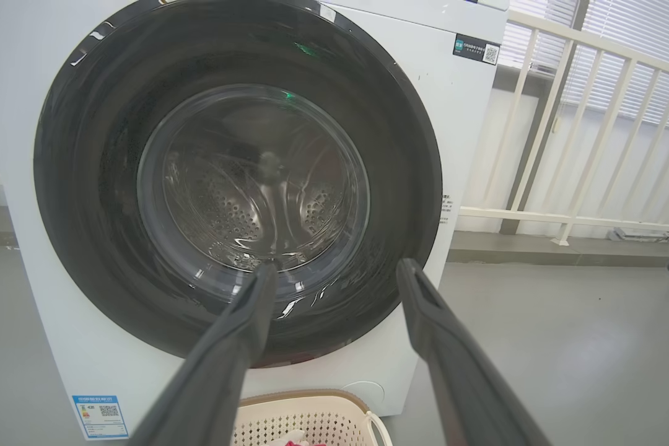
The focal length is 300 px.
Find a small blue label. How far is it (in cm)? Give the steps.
Pixel: (97, 407)
Edges: (78, 417), (122, 416)
Size in the image = √((122 − 78)² + (417 − 416)²) = 44 px
True size ≈ 7.1 cm
Distance = focal length × true size ÷ size in the image = 300 × 7.1 ÷ 44 = 48.4 cm
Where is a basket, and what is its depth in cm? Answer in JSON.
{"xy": [326, 412], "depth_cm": 53.8}
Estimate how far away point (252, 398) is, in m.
0.500
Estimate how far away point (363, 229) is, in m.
0.442
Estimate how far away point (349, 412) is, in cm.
52.9
